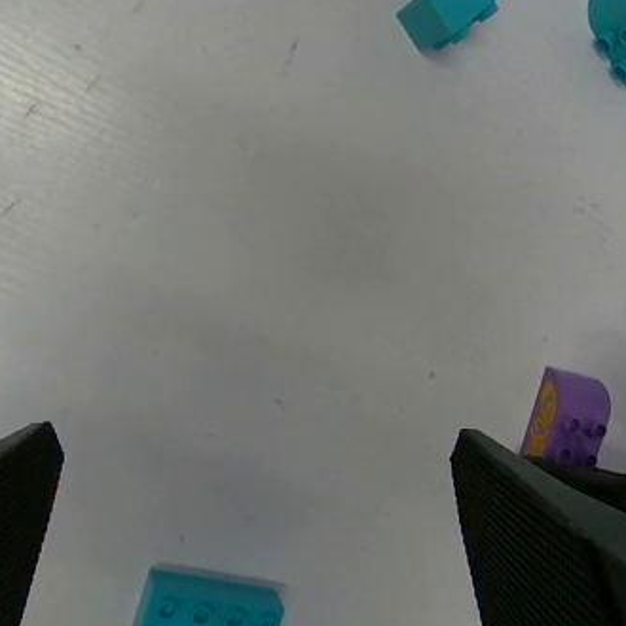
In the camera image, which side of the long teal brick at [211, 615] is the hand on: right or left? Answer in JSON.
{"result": "right"}
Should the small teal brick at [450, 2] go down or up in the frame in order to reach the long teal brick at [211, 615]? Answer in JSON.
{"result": "down"}
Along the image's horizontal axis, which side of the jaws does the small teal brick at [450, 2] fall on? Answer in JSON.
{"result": "right"}
